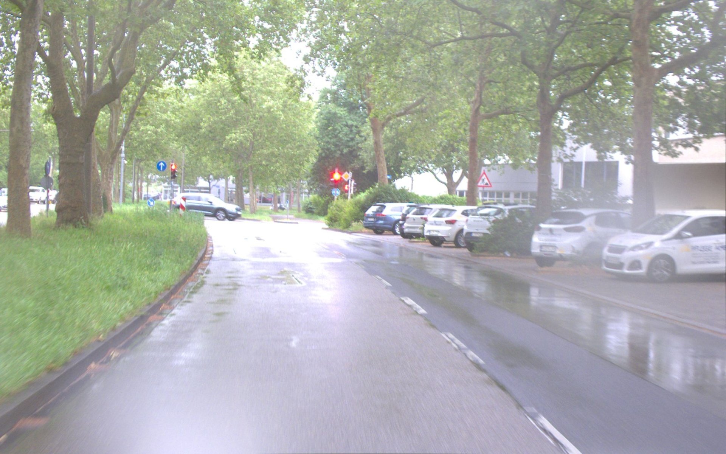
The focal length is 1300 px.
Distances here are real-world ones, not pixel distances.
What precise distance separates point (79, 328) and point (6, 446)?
3917 mm

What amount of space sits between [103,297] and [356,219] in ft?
161

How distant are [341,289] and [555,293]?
35.8 feet

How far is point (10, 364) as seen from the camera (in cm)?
926

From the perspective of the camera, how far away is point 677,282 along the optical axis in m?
24.5

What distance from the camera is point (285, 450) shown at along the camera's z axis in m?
8.04

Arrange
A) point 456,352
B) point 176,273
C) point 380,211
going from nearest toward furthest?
1. point 456,352
2. point 176,273
3. point 380,211

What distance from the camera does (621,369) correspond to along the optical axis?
12.1 m

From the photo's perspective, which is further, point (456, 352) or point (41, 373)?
point (456, 352)

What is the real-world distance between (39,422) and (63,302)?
3.40 metres

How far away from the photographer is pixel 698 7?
35046 mm

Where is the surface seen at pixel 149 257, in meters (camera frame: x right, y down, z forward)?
(-3.34, 0.55, 20.48)

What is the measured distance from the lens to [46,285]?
14.9 m

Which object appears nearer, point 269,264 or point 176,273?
point 176,273

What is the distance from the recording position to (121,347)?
12543 millimetres

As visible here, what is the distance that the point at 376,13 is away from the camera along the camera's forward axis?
40.3 metres

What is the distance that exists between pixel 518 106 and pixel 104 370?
4353 cm

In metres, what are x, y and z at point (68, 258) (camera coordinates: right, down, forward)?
(-4.21, 0.51, 18.64)

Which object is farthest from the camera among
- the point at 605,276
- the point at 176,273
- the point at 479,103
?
the point at 479,103

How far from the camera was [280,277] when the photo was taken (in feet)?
76.3

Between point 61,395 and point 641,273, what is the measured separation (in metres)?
19.0

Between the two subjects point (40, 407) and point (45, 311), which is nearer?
point (40, 407)

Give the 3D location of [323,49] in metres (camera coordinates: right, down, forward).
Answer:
(-1.65, -7.76, 58.50)
